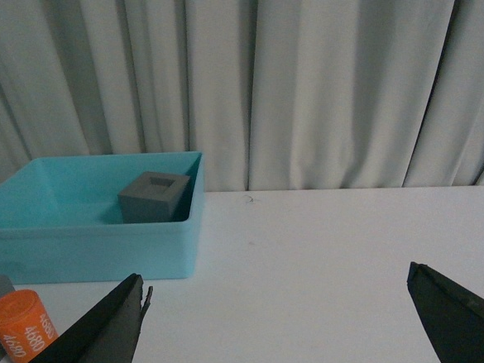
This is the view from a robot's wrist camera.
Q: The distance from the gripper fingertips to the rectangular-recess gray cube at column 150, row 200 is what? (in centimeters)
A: 42.3 centimeters
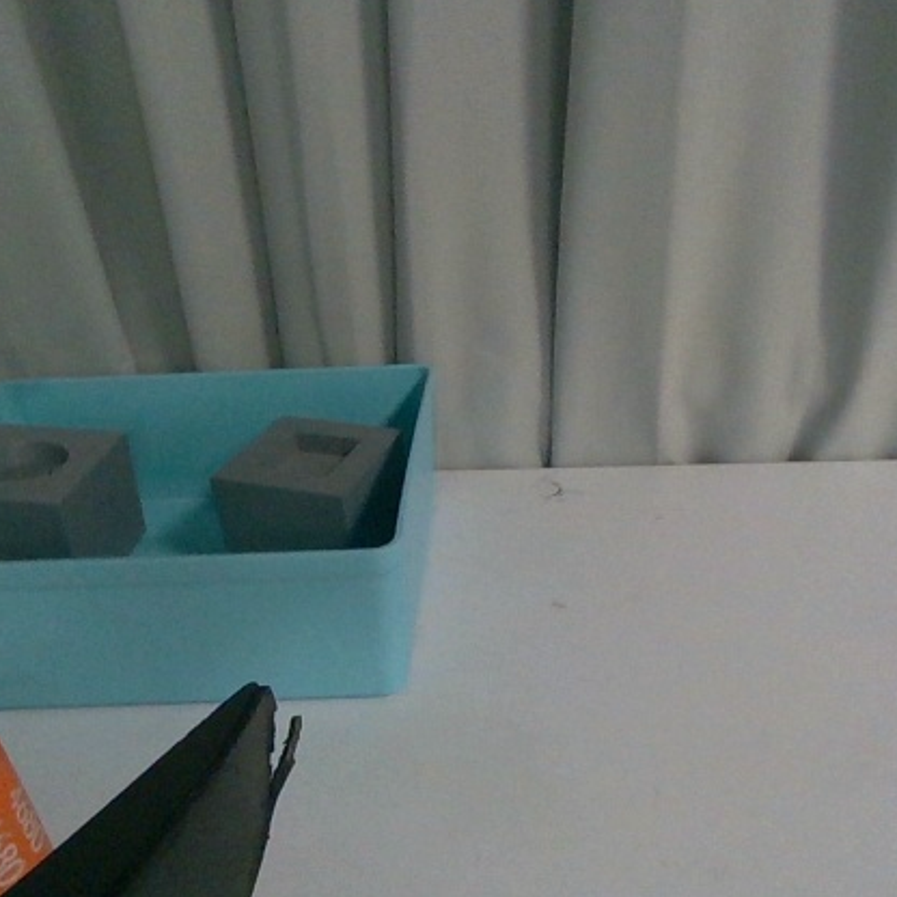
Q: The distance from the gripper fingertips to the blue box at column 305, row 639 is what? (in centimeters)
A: 36.7 centimeters
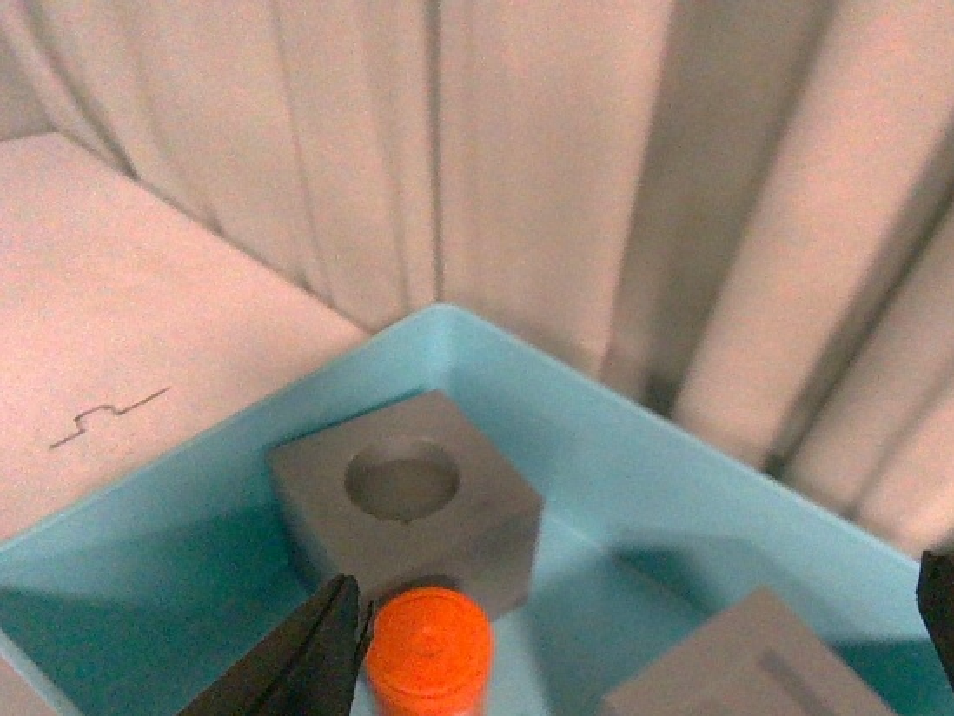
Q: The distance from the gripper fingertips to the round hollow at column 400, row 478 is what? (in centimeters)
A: 23.5 centimeters
